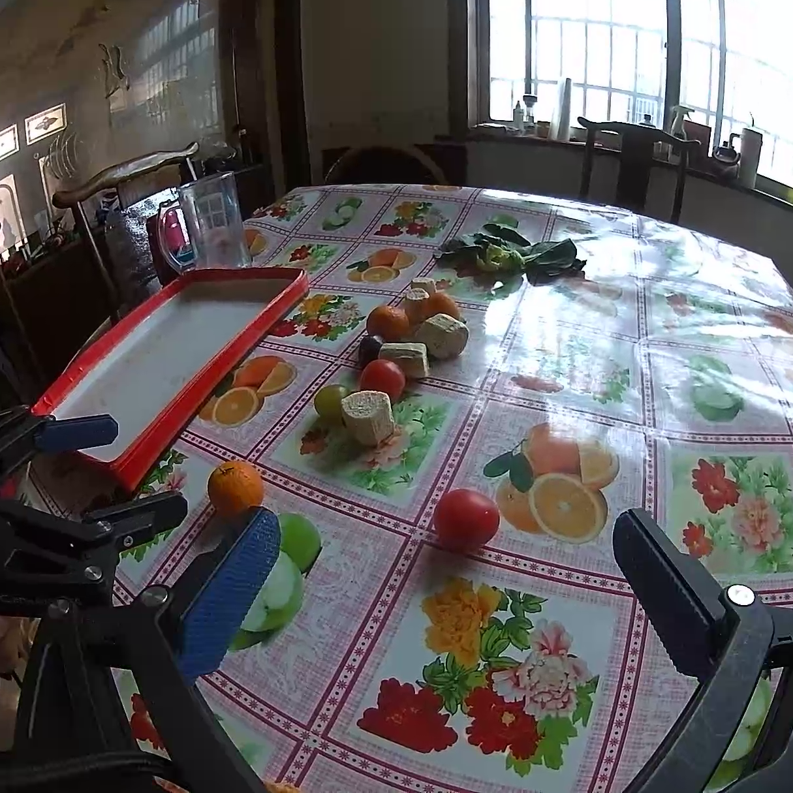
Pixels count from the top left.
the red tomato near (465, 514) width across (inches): 1.3
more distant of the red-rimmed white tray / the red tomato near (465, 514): red-rimmed white tray
